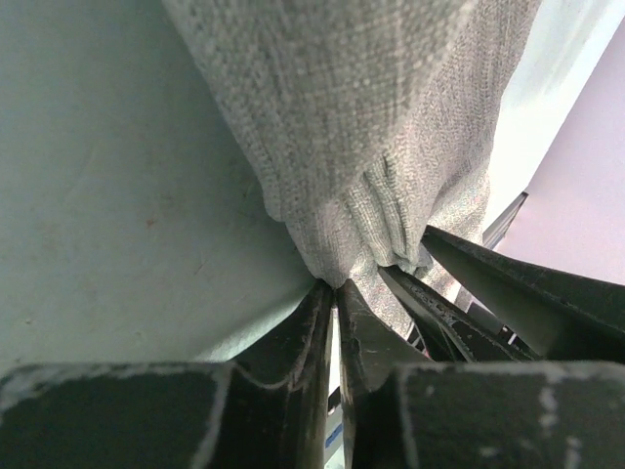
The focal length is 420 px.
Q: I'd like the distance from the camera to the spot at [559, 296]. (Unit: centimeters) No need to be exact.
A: approximately 13 centimeters
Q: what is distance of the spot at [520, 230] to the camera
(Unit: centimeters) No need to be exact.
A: approximately 68 centimeters
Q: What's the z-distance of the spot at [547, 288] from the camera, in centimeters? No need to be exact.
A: approximately 13 centimeters
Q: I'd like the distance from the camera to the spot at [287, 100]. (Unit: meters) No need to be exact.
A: approximately 0.07 meters
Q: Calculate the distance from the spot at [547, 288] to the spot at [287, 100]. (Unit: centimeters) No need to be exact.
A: approximately 11 centimeters
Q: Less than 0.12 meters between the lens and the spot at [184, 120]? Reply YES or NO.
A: YES
